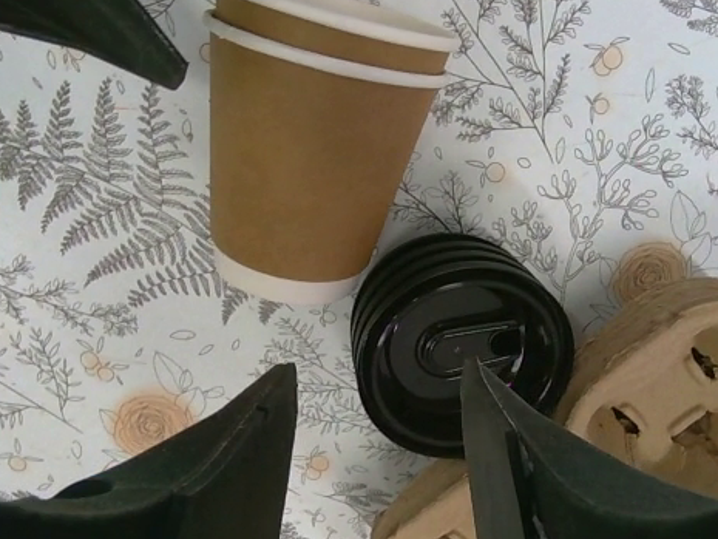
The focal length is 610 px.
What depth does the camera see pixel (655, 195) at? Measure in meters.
0.282

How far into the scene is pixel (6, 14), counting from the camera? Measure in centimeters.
16.9

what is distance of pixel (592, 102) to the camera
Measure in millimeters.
269

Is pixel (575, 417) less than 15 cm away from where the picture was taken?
nope

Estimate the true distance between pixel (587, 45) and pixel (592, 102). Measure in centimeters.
2.4

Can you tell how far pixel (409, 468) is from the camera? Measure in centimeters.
32.8

